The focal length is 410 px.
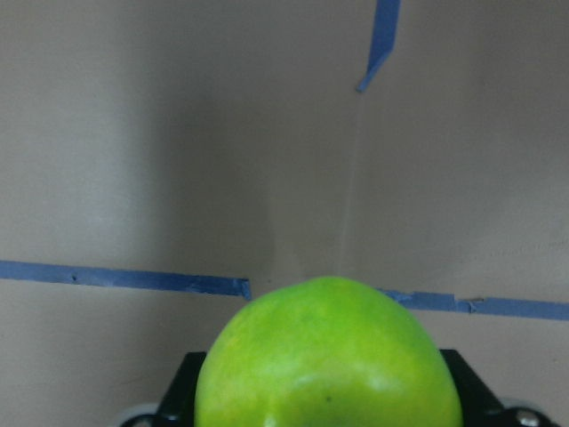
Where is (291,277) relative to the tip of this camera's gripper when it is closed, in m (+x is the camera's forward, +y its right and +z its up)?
(0.045, -0.010, 0.026)

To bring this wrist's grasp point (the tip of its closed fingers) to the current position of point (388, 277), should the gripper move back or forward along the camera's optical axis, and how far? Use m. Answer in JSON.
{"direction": "forward", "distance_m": 0.044}

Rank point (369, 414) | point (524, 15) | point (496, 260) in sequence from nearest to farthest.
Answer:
point (369, 414) < point (524, 15) < point (496, 260)

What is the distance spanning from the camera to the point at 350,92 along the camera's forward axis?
7.10 inches

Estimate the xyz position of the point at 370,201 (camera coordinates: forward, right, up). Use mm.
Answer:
(193, 39, 6)

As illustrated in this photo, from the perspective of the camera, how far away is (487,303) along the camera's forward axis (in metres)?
0.207

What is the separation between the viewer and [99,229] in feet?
0.656

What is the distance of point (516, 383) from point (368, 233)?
0.390ft

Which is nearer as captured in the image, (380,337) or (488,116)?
(380,337)

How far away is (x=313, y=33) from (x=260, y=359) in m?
0.132

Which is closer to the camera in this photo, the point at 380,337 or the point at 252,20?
the point at 380,337

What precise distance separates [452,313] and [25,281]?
21.7 cm

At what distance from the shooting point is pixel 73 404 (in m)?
0.229

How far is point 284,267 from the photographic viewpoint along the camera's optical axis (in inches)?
8.00

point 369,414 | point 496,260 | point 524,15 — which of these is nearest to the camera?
point 369,414

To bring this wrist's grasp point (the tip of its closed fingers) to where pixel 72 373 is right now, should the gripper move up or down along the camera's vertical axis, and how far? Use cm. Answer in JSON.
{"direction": "down", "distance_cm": 2.8}

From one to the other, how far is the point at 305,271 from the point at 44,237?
0.424 ft

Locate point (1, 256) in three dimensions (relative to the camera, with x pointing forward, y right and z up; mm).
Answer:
(205, -143, -21)

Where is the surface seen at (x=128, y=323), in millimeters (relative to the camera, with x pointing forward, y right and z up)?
(214, -82, -56)

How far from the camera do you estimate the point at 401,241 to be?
198 millimetres

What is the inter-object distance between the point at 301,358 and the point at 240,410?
22 mm

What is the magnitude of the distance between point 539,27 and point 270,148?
4.88 inches

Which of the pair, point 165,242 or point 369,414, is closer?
point 369,414

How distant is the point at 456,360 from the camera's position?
132 millimetres

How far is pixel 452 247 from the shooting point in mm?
199

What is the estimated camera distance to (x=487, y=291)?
20.5 centimetres

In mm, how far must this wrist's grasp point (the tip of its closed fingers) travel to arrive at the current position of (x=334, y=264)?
55
